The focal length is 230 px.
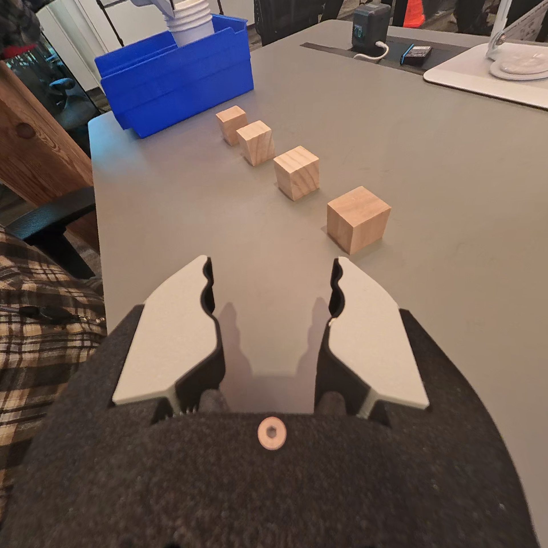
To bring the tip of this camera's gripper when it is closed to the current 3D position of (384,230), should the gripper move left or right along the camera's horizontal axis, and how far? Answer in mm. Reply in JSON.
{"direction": "right", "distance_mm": 112}

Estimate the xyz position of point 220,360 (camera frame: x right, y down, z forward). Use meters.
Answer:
(-0.017, 0.028, 0.074)

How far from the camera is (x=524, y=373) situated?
0.489 ft

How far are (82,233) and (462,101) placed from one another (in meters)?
1.047

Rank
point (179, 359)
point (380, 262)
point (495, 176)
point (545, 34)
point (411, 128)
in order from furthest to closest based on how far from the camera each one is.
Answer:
point (545, 34) → point (411, 128) → point (495, 176) → point (380, 262) → point (179, 359)

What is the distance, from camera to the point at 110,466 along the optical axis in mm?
44

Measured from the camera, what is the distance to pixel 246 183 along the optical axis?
0.320m

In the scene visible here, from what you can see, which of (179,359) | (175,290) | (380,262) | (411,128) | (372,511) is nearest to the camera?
(372,511)

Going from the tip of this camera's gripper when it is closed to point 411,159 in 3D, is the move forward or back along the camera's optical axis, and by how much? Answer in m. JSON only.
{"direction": "forward", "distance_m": 0.140}

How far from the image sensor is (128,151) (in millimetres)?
447

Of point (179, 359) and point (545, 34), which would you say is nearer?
point (179, 359)

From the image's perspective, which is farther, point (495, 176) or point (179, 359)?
point (495, 176)

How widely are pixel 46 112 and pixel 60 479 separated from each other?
99.9 cm

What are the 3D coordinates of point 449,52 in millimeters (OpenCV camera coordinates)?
(323, -408, 423)

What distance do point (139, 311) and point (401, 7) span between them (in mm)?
2851

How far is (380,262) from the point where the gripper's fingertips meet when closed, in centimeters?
12.1

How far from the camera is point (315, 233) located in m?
0.248

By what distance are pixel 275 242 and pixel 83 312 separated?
29.6 cm

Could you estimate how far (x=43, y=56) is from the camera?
2.100m

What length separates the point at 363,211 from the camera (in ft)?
0.656

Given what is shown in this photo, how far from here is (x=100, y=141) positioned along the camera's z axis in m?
0.500

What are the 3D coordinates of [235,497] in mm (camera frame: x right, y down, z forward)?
(-7, 39, 41)

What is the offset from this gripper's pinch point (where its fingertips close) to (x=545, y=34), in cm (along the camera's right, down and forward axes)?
(100.5, -87.9, 70.8)

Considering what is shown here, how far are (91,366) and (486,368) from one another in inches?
8.54

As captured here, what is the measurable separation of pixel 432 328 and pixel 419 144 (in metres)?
0.250

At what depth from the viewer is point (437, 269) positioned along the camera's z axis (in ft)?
0.653
